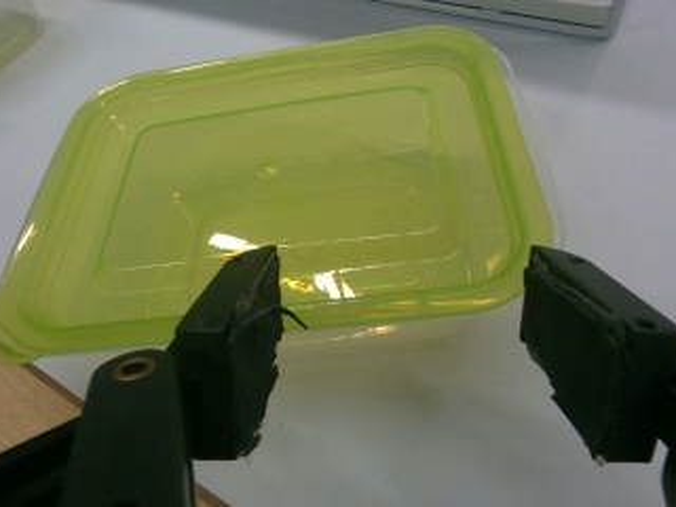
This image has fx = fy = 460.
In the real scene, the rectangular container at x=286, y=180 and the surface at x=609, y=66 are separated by 15.8 centimetres, point to point.
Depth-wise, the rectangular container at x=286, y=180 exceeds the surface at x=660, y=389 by 13.4 centimetres.
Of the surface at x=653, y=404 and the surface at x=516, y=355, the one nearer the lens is the surface at x=653, y=404.
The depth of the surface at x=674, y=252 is 15.4 centimetres.
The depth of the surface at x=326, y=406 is 15.1 centimetres.
